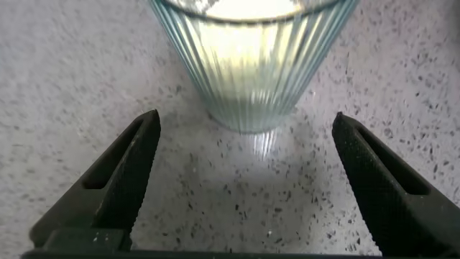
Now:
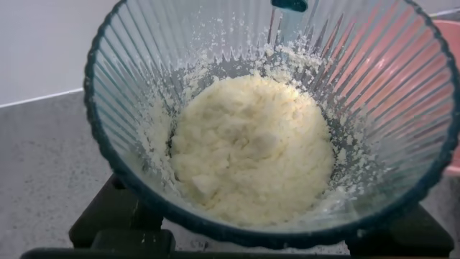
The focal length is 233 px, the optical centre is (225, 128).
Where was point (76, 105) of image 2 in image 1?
out of view
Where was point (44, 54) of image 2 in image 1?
out of view
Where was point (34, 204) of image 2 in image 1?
out of view
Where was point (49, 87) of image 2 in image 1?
out of view
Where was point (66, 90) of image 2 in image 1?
out of view
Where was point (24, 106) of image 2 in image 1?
out of view
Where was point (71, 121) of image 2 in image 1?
out of view
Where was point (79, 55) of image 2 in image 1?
out of view
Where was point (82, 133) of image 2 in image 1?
out of view
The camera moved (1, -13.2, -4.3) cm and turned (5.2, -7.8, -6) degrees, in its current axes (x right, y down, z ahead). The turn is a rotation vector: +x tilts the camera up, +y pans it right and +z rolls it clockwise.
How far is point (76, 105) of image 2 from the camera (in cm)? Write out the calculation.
In image 1: out of view, so can't triangulate
Depth: about 34.3 cm
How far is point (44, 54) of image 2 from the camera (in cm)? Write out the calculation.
In image 1: out of view, so can't triangulate
Depth: about 29.4 cm
